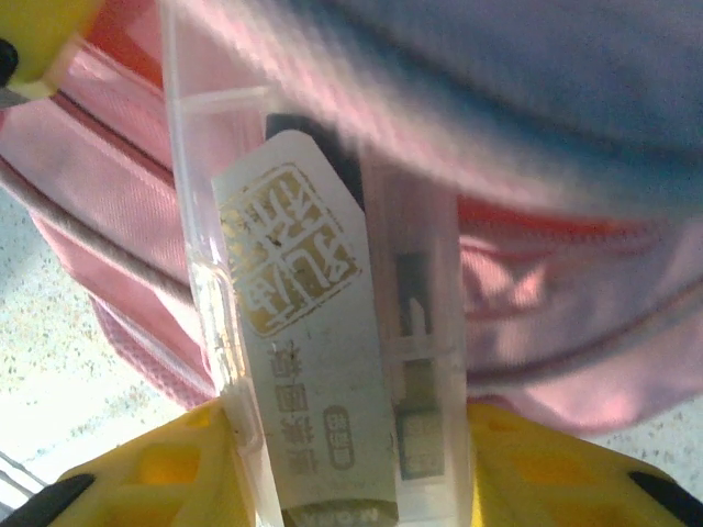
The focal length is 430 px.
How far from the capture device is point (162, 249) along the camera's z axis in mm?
112

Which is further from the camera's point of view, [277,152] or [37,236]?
[37,236]

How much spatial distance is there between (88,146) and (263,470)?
94 mm

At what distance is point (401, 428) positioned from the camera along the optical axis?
7.5 centimetres

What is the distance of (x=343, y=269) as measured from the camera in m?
0.07

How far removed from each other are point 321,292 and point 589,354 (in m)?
0.08

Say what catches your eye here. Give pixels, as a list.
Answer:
- clear plastic box (309, 331)

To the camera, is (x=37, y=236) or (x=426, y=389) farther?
(x=37, y=236)

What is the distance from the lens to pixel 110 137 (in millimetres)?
110

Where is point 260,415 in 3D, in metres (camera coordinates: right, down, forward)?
(-0.016, 0.025, 0.073)

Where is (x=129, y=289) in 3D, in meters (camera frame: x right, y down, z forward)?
(-0.085, 0.008, 0.162)

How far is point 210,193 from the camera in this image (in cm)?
7.2

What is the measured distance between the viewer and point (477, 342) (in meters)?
0.12

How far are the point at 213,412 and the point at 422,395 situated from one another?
1.63 inches

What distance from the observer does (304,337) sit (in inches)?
2.77

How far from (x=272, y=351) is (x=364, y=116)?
4.1cm

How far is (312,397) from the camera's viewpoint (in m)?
0.07

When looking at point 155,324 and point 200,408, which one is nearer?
point 200,408
